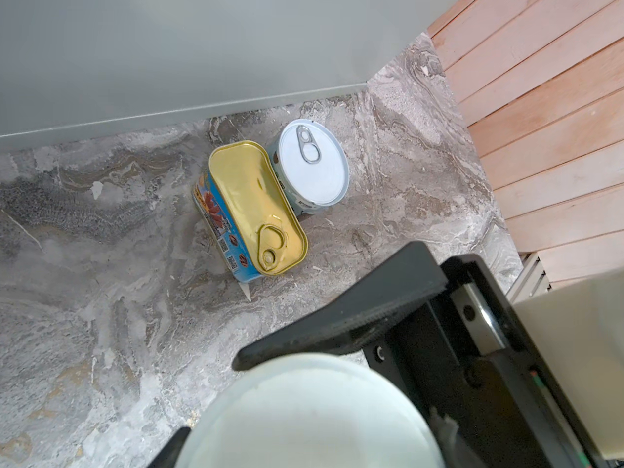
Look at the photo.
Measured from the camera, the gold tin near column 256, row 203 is 26.3 cm away.
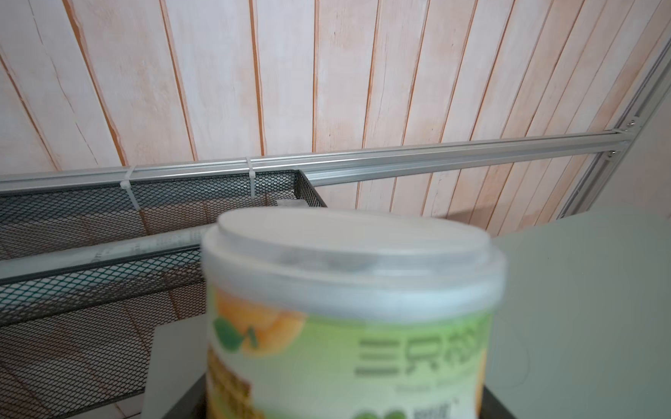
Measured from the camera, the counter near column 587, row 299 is 19.7 cm away.
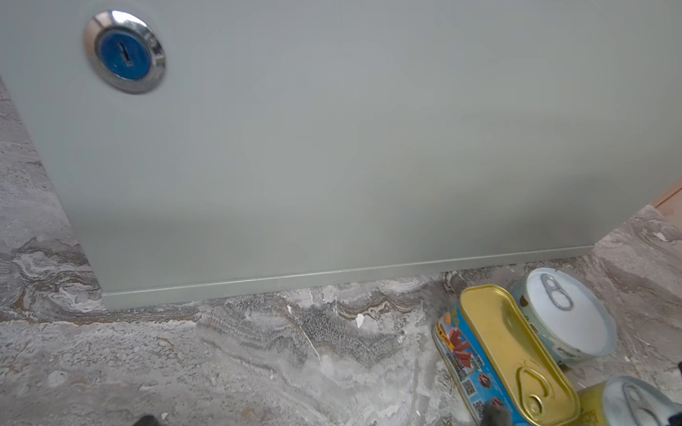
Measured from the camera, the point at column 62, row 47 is 11.2 cm away.
